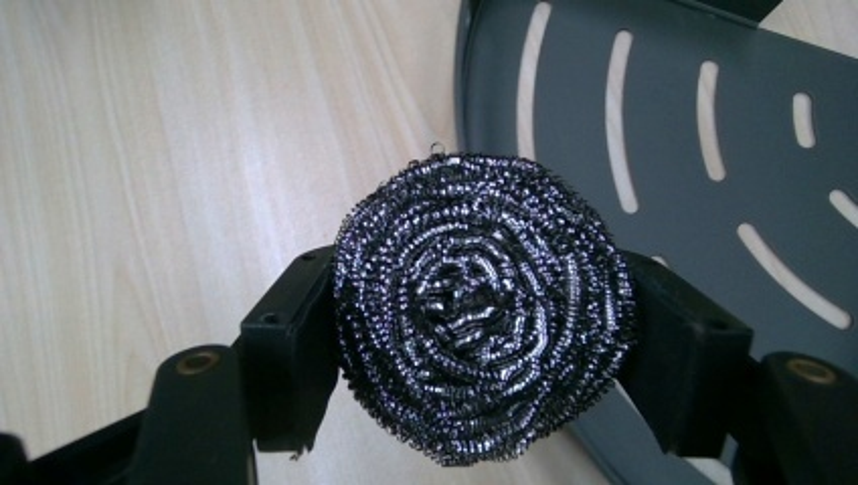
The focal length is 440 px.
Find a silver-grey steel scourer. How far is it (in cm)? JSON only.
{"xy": [484, 279], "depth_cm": 7.6}
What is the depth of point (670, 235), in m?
0.191
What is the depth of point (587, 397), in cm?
7.8
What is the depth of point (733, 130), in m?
0.195
